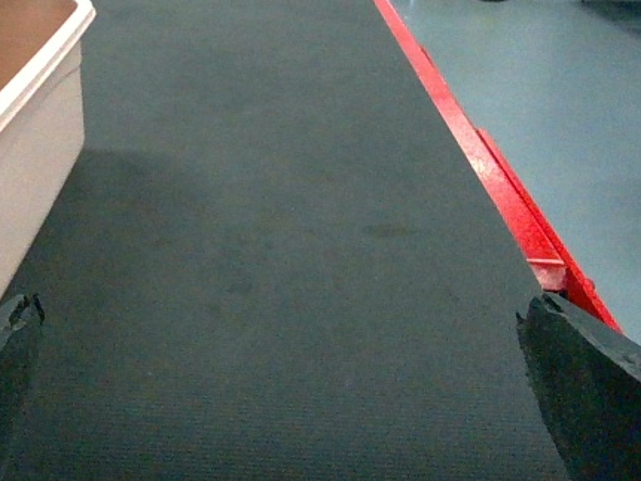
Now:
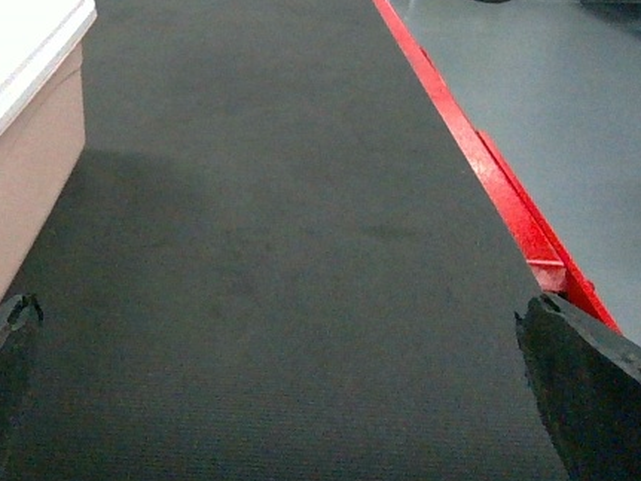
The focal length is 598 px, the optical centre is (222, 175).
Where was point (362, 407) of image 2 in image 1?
[362, 406]
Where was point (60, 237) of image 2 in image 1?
[59, 236]
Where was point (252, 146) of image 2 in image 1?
[251, 145]
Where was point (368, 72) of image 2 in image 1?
[367, 70]
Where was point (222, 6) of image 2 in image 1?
[221, 5]
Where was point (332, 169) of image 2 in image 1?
[332, 167]
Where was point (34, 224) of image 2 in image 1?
[34, 222]
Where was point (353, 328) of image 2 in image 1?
[353, 327]
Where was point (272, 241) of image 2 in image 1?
[272, 240]
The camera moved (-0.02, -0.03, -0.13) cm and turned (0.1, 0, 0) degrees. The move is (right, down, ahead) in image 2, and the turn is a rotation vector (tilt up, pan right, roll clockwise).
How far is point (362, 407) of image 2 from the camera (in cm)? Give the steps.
In image 1: (362, 406)
Lens distortion: small
Without the rotation = (362, 406) rotated by (-0.1, 0, 0) degrees = (362, 407)
Disparity in x = 362 - 362 = 0 px, too small to triangulate
Depth by eye ≈ 34.0 cm
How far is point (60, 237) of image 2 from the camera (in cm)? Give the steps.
In image 1: (59, 236)
Lens distortion: small
Without the rotation = (59, 236) rotated by (-0.1, 0, 0) degrees = (59, 237)
Disparity in x = 59 - 60 = -1 px, too small to triangulate
Depth by eye ≈ 46.8 cm
